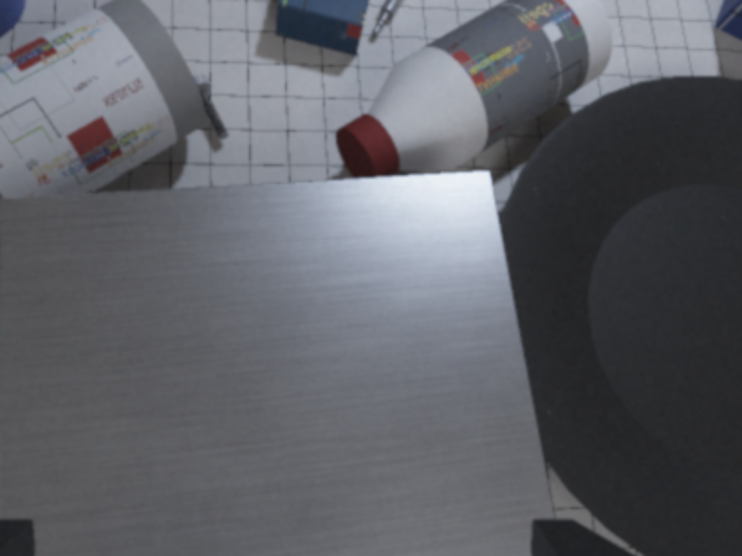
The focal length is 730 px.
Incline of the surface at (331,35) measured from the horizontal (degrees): 90°
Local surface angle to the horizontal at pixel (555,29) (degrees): 12°
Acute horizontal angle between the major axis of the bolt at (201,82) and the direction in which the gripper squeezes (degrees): 62°
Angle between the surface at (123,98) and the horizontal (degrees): 39°
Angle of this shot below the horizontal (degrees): 69°
